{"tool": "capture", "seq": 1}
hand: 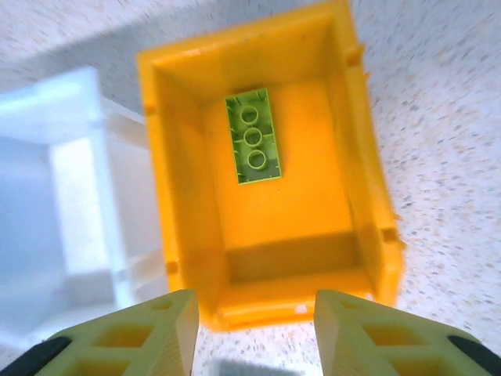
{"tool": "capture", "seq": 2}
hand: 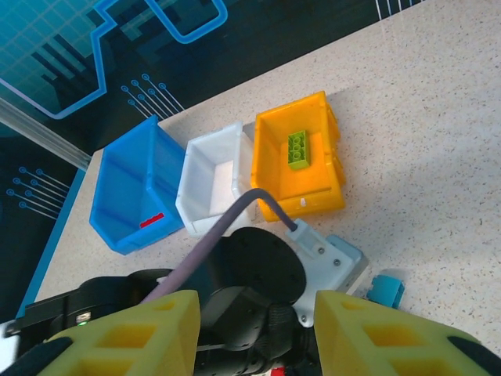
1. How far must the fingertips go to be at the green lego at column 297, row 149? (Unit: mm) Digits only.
447
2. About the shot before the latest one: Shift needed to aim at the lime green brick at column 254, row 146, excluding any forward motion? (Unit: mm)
left 0, up 6
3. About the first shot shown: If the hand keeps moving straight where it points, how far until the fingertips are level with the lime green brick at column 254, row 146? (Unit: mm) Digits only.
137
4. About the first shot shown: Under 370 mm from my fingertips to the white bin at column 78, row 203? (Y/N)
Y.
